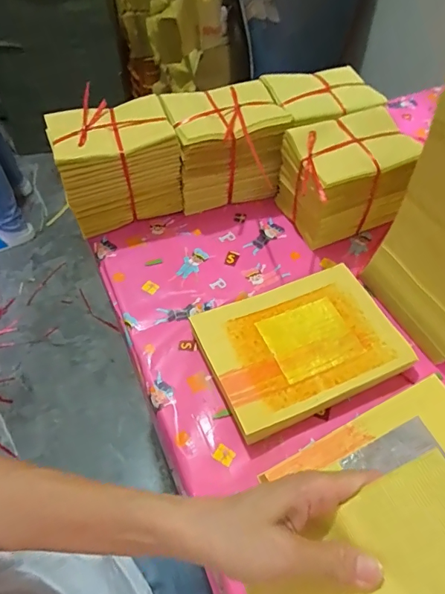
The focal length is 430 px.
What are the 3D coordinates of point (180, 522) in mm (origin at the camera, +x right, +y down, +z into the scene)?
(-25, 136, 261)

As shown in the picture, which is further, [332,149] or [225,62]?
[225,62]

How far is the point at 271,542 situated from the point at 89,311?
1331mm

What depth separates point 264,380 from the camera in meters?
0.48

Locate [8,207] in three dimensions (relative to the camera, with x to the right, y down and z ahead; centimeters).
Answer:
(-74.5, -31.2, 149.8)

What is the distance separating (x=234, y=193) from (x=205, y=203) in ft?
0.16

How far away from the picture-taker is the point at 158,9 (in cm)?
142.5

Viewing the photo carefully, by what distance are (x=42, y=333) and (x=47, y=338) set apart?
2.2 centimetres

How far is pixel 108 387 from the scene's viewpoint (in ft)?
4.16

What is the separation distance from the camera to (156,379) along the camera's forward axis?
20.00 inches

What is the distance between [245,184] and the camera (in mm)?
660

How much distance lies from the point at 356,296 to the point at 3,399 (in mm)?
1131

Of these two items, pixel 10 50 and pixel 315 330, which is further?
pixel 10 50

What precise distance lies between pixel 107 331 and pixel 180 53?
3.138 feet

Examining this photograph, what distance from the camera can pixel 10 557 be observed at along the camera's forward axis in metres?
0.47

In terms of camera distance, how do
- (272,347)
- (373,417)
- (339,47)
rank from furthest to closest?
(339,47) → (272,347) → (373,417)

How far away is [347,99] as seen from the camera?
0.66 m

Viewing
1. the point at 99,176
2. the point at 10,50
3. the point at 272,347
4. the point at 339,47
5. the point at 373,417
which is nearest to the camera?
the point at 373,417

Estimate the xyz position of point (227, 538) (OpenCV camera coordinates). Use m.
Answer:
(0.003, 0.140, 0.249)

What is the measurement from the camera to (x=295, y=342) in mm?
512

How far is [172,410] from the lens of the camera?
492mm

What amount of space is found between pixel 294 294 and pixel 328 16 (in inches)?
41.35
